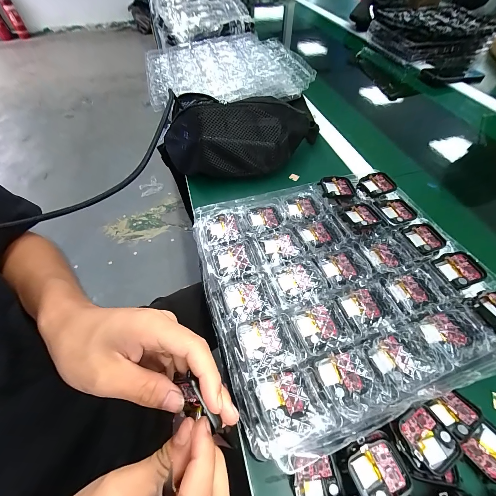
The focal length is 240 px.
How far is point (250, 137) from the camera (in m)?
0.39
